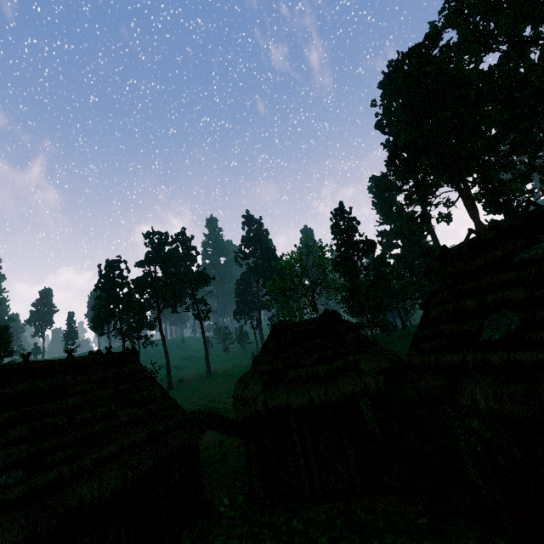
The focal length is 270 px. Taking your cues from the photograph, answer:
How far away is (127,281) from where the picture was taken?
2395 inches

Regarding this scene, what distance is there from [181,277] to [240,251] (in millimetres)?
20441

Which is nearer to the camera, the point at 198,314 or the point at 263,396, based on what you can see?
the point at 263,396

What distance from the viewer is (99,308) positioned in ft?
185

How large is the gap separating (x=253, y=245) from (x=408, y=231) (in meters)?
49.3

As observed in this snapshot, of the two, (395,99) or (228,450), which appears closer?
(228,450)

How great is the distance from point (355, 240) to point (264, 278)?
30205mm

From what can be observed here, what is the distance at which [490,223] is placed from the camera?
31.9ft

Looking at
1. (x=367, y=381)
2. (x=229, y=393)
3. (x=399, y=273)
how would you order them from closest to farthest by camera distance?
(x=367, y=381)
(x=229, y=393)
(x=399, y=273)

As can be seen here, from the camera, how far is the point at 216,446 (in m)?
17.5

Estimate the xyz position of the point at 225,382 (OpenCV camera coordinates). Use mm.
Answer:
(-8505, 20209, 49938)

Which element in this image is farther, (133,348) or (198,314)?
(198,314)

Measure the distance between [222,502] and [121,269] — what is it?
5860 centimetres

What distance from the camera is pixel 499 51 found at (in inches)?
1420

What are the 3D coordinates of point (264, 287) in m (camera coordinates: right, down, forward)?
(-1.91, 4.17, 72.06)

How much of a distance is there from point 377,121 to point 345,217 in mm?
29438

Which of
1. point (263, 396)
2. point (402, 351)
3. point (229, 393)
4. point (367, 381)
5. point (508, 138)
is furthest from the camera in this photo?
point (229, 393)

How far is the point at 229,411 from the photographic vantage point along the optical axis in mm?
25750

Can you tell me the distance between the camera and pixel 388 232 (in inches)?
2810

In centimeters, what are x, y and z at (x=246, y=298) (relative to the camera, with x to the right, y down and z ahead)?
(-752, 777, 7894)

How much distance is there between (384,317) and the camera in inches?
1759

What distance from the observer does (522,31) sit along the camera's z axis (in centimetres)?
3556

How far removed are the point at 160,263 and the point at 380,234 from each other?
182 feet
